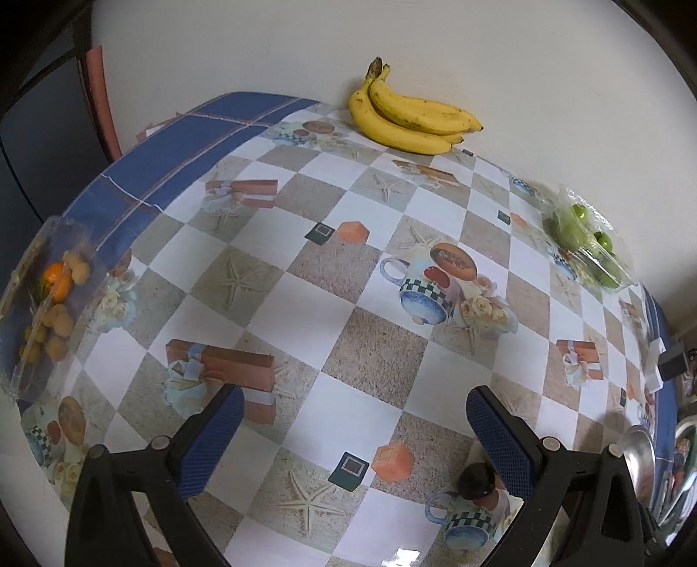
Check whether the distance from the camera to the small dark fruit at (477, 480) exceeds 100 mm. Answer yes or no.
yes
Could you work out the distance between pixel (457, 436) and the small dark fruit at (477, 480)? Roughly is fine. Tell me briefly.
Roughly 41 mm.
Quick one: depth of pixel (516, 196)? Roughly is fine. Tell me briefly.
About 348 mm.
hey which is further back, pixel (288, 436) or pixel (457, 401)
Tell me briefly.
Pixel (457, 401), by depth.
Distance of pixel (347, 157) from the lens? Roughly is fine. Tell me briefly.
Estimated at 316 mm.
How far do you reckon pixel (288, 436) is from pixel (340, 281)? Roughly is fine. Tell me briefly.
Just about 132 mm.
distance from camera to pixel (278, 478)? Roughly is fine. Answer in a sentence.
It's 151 mm away.
